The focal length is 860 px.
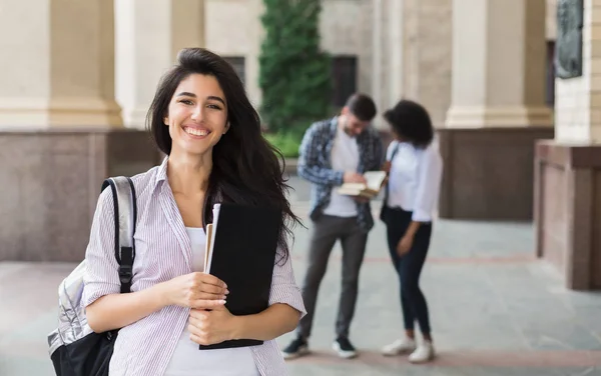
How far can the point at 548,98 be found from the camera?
27078 millimetres

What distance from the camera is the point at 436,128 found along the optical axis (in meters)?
15.5

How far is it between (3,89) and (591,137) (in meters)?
6.86

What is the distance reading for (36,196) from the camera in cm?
1006

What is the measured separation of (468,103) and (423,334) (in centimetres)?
962

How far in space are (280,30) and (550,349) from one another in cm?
2492

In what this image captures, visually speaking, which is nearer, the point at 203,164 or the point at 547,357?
the point at 203,164

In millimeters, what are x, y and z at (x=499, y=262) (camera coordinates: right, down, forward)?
(2462, 924, 10641)

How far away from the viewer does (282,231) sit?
8.54 feet

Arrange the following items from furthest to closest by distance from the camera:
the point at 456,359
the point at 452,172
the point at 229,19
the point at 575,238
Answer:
the point at 229,19 > the point at 452,172 > the point at 575,238 > the point at 456,359

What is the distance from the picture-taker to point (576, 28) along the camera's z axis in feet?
31.4

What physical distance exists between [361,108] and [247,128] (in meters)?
3.64

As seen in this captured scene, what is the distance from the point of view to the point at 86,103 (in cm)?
1054

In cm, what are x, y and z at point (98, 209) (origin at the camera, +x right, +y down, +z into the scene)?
(-57, 6, 242)

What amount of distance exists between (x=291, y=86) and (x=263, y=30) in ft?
9.37

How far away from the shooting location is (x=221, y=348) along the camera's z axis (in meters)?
2.36

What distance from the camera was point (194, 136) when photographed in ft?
8.29

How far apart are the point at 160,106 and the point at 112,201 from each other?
1.15 feet

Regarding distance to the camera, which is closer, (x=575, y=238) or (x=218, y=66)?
(x=218, y=66)

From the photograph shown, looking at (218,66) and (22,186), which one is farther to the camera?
(22,186)

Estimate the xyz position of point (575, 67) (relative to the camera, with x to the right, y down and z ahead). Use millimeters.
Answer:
(3064, -1345, 9578)

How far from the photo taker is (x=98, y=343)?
8.20 feet

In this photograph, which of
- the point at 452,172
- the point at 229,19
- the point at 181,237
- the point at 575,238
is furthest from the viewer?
the point at 229,19
